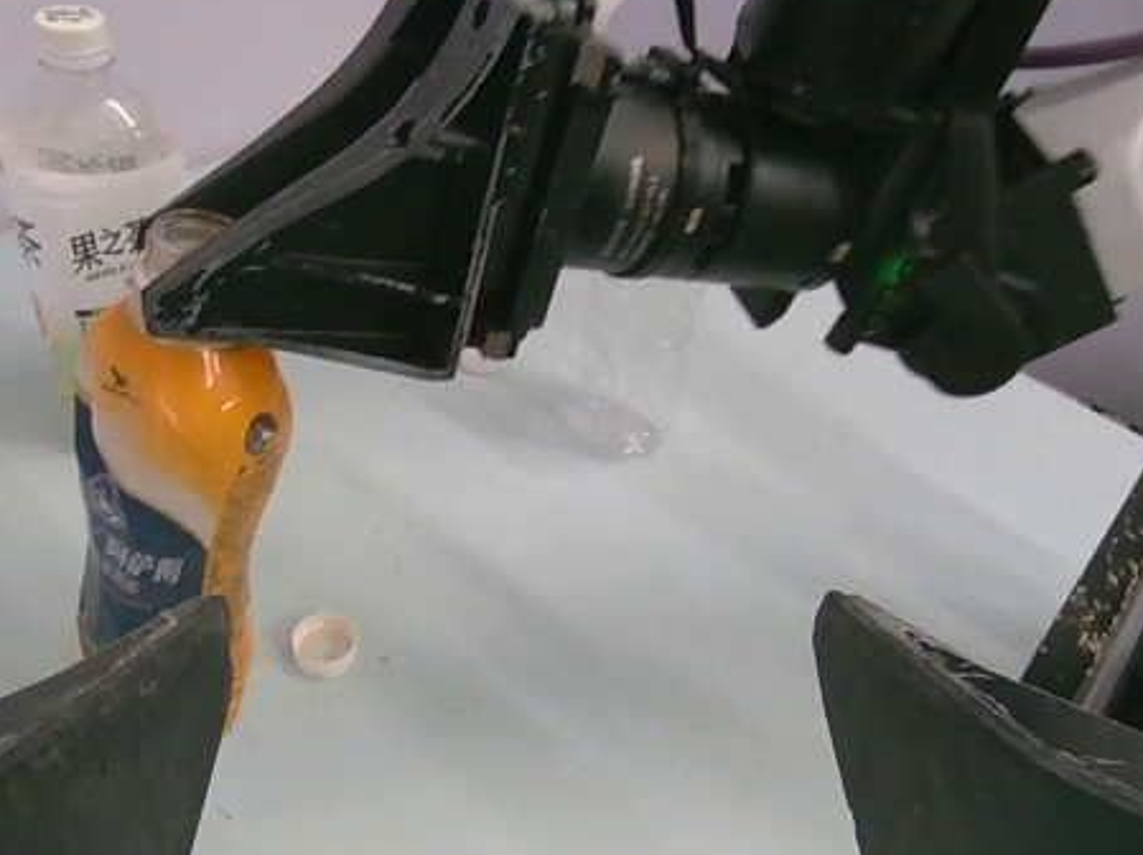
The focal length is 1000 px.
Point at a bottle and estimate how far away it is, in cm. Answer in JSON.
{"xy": [179, 418], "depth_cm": 26.3}
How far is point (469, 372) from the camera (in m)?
0.66
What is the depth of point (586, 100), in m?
0.23
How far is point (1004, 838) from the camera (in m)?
0.09
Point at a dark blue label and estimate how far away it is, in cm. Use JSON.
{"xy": [146, 558], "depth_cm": 29.8}
